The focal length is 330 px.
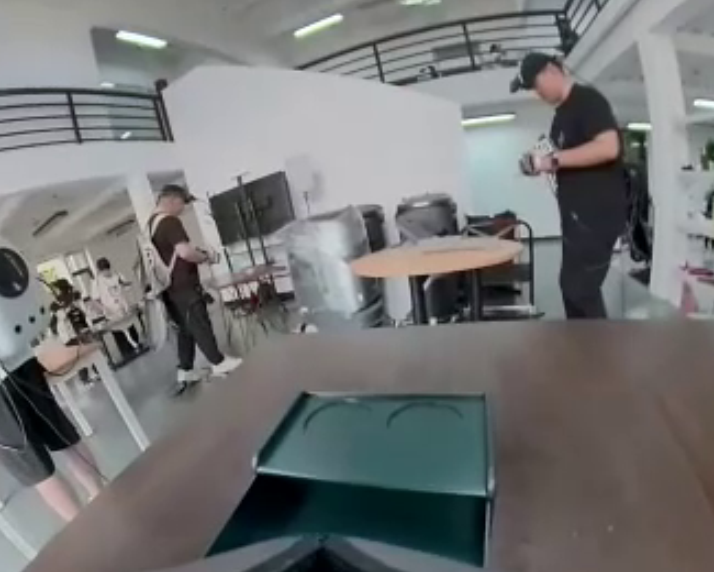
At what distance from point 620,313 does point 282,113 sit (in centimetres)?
421.8

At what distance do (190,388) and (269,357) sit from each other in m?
2.36

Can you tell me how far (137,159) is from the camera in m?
4.12

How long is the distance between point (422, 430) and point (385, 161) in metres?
3.93

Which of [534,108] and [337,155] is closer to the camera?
[337,155]

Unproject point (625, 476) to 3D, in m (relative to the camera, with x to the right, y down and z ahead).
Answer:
(0.301, 0.183, 0.273)

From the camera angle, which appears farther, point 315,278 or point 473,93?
point 473,93

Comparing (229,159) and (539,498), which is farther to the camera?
(229,159)

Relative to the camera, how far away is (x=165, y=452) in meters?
0.45

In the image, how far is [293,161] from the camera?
4.03m

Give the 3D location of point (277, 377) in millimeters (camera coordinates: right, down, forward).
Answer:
(-166, 187, 663)

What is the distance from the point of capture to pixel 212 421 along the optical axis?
533mm

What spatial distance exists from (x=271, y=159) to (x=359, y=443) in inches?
178.61

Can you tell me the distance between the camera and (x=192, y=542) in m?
0.27

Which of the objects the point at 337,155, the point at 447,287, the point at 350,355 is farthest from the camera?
the point at 337,155

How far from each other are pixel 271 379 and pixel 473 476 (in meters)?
0.50

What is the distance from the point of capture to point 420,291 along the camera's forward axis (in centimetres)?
191.2

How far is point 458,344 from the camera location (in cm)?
66.1

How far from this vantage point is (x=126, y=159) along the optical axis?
394.3cm

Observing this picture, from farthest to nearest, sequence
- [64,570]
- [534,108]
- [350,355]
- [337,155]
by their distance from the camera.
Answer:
[534,108] → [337,155] → [350,355] → [64,570]

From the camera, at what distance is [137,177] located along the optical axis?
4.09 metres

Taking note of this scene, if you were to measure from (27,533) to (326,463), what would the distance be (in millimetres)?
2280

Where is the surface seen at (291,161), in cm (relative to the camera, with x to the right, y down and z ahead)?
(-76.0, -151.3, 402.8)
